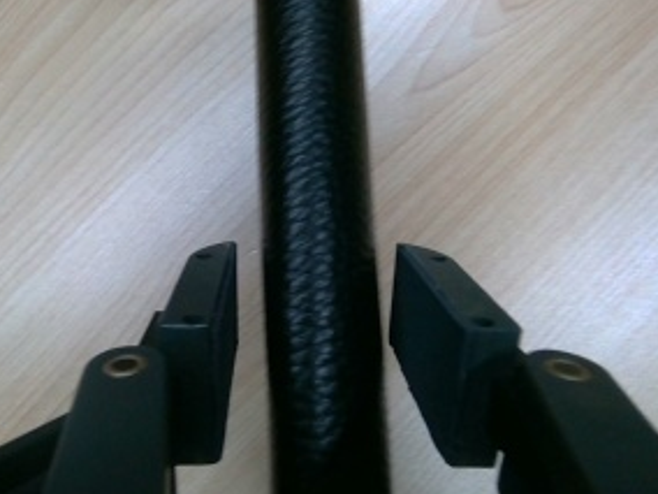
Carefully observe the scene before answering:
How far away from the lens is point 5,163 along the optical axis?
18.5 centimetres

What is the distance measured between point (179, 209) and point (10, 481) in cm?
13.2

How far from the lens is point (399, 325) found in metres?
0.106

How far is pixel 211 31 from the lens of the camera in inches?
7.75

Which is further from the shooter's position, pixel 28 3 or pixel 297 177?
pixel 28 3

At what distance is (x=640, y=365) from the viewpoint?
17.5cm

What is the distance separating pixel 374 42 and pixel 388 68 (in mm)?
12

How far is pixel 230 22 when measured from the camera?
0.198 m

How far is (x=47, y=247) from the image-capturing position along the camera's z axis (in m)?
0.179

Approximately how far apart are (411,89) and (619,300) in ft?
0.334

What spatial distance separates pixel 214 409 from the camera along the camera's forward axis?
76 millimetres

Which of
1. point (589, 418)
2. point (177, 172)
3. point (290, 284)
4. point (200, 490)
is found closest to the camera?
point (589, 418)

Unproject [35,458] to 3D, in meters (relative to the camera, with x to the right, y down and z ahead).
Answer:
(-0.039, 0.028, 0.062)

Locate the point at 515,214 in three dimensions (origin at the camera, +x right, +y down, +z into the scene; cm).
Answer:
(6.4, -1.1, 18.4)

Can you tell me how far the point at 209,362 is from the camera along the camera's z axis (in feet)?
0.245

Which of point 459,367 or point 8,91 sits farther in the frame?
point 8,91

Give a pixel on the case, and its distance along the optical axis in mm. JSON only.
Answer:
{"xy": [316, 256], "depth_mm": 92}

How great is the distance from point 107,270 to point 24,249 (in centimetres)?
3.5
